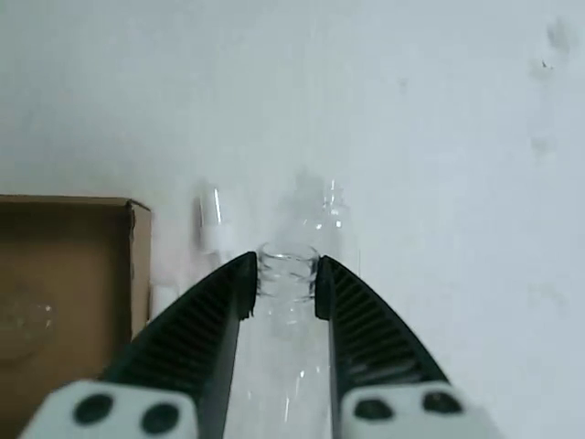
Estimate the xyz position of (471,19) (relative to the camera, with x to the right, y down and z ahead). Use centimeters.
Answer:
(14.4, -17.0, 35.1)

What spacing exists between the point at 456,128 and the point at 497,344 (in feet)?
0.550

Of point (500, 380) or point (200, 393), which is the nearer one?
point (200, 393)

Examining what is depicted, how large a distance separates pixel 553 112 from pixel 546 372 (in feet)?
0.673

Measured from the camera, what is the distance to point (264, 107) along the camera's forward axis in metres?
0.312

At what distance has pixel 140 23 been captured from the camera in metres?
0.305

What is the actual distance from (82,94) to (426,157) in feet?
0.839

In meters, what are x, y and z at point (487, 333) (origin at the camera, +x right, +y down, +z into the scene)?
(0.136, 0.082, 0.300)

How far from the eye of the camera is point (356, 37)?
0.330 meters

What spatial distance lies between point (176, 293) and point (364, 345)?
0.661 ft

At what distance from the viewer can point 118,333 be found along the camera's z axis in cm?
29.0

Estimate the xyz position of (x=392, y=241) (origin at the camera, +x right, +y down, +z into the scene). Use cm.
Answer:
(6.8, 1.6, 30.5)

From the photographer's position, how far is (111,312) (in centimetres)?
29.0

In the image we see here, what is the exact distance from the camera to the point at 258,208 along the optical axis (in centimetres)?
29.4

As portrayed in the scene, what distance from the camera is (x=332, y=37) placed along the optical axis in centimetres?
32.7

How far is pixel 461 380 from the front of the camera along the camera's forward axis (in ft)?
0.959

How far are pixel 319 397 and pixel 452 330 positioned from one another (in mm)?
107

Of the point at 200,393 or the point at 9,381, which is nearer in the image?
the point at 200,393

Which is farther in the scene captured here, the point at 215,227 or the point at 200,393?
the point at 215,227

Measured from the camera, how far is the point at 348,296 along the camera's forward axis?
4.57 inches

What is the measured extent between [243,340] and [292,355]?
0.034 meters
